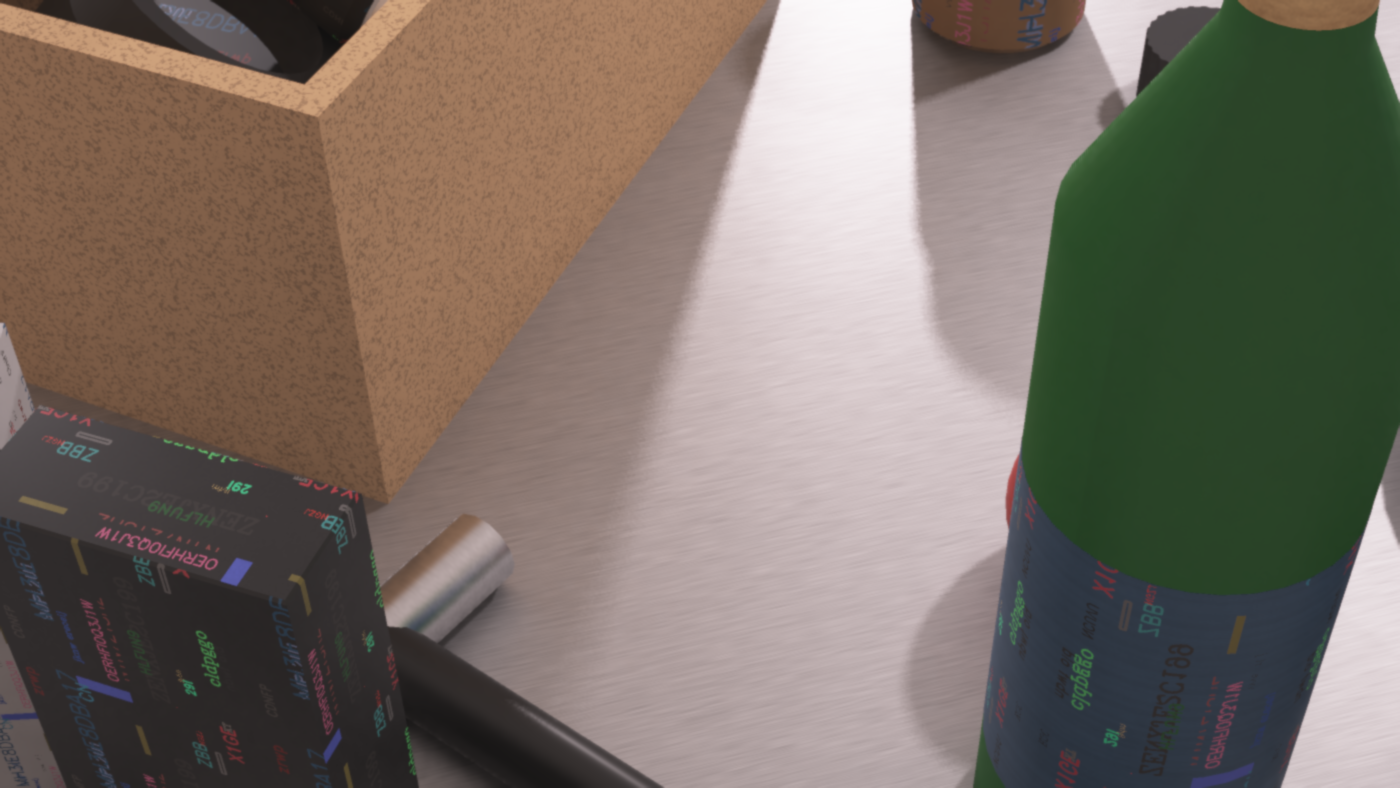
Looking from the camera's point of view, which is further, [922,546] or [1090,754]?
[922,546]

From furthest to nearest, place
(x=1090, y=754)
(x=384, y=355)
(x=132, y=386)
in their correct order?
(x=132, y=386), (x=384, y=355), (x=1090, y=754)

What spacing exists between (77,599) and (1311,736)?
38.1cm

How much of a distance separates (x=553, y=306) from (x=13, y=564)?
1.084 ft

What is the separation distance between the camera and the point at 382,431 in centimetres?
69.0

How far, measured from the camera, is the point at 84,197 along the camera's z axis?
0.67 m

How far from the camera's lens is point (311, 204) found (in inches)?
24.38

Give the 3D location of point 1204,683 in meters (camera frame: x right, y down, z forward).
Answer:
(0.126, 0.072, 0.498)

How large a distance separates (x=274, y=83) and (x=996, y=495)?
288 millimetres

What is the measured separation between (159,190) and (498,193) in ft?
0.42

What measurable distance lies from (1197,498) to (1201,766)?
104 millimetres

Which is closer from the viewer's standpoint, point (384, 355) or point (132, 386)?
point (384, 355)

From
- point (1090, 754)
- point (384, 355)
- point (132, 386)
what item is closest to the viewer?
point (1090, 754)

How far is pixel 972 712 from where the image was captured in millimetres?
641

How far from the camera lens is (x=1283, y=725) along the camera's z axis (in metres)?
0.53

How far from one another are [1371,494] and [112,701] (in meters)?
0.32

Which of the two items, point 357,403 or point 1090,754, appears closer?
point 1090,754

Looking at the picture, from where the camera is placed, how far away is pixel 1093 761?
532 millimetres

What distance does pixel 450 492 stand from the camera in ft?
2.34

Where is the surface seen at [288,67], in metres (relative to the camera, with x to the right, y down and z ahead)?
(-0.152, -0.121, 0.737)

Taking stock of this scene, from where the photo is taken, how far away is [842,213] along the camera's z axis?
82.4 cm

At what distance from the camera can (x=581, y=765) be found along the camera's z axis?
598 mm

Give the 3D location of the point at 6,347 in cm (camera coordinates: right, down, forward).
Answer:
(-18.5, -1.2, 53.2)
